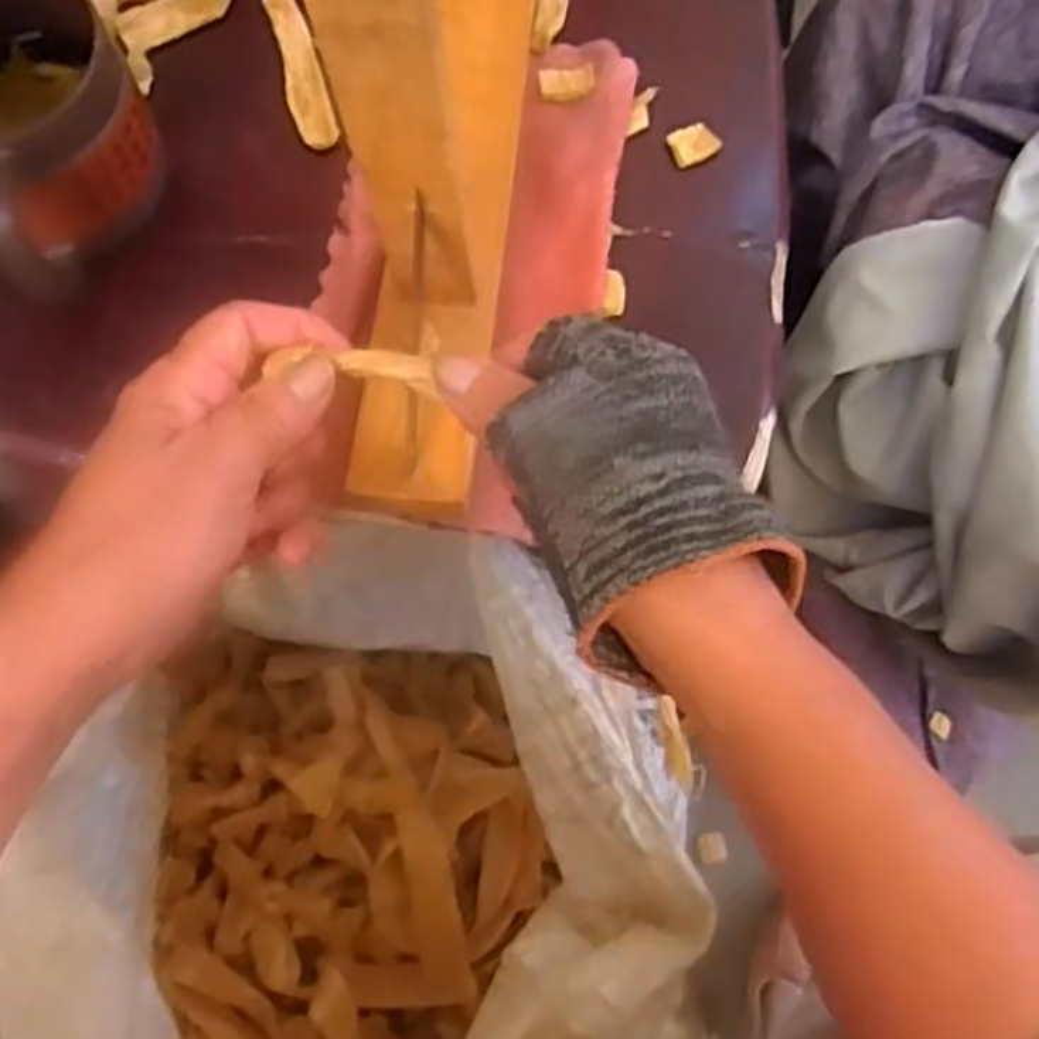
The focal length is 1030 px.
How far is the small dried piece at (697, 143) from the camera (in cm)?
45.7
